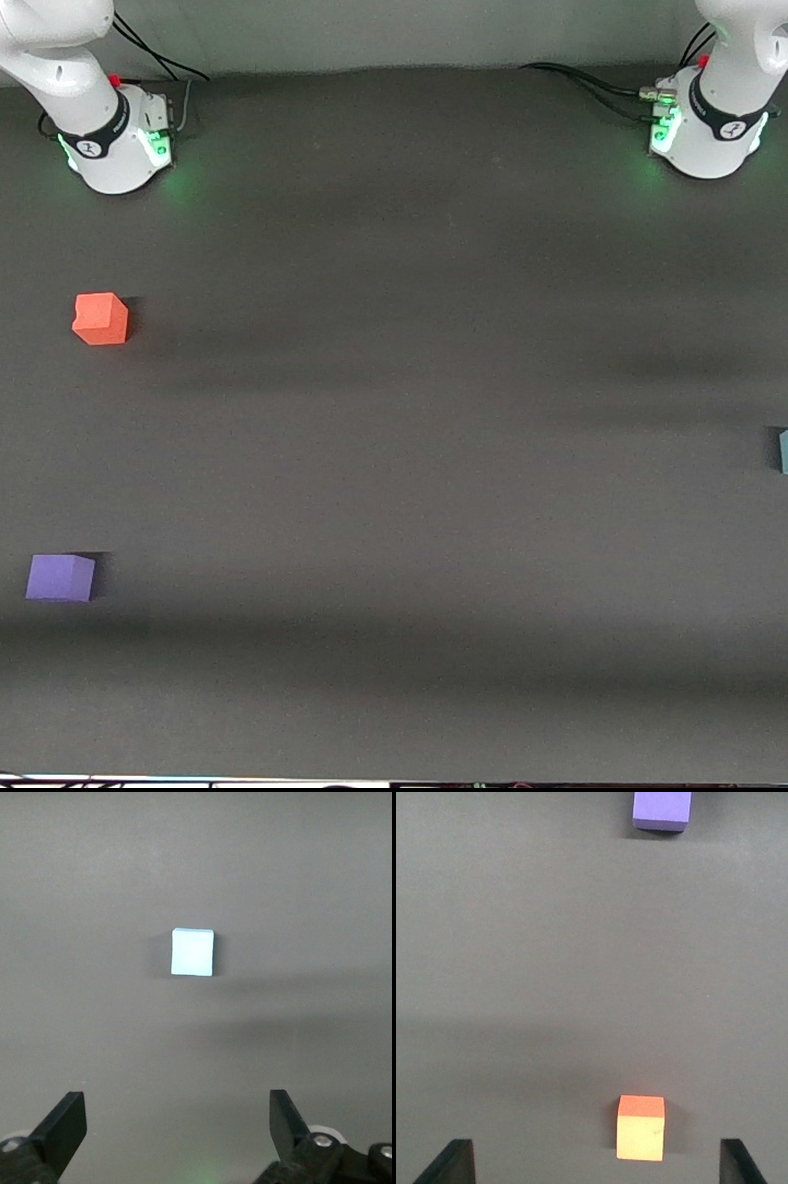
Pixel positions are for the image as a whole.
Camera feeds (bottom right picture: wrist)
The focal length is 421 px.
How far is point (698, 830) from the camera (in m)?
0.51
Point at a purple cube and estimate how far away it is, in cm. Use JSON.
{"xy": [662, 793], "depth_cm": 45.4}
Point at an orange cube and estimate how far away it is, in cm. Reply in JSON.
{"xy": [641, 1129], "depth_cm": 54.2}
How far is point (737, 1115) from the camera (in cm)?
58.7
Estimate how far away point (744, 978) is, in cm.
54.5
